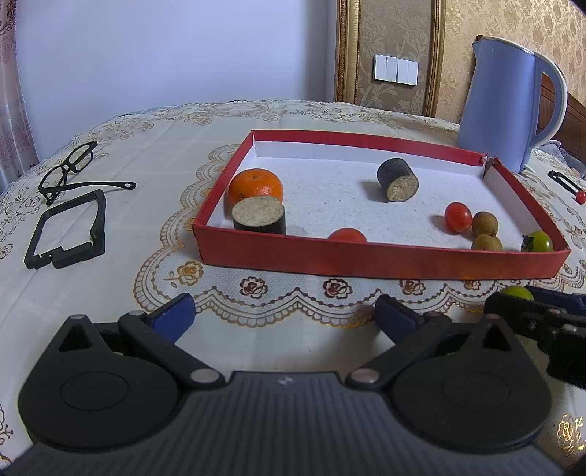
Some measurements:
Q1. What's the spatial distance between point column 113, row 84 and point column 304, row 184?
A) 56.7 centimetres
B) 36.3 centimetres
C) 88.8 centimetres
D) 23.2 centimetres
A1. C)

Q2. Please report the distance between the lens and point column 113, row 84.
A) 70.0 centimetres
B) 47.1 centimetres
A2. A)

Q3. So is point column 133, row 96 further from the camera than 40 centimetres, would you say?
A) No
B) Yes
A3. B)

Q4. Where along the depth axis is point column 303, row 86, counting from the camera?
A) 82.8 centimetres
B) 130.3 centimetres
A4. A)

